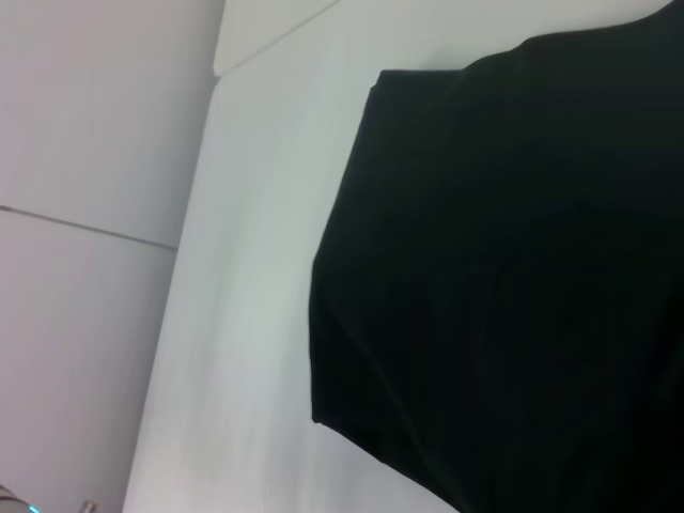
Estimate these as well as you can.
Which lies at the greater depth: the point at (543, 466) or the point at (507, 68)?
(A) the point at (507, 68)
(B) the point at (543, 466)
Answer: (A) the point at (507, 68)
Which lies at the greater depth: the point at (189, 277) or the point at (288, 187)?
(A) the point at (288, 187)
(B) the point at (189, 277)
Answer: (B) the point at (189, 277)
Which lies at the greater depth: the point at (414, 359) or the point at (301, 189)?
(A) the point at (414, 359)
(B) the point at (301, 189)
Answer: (B) the point at (301, 189)
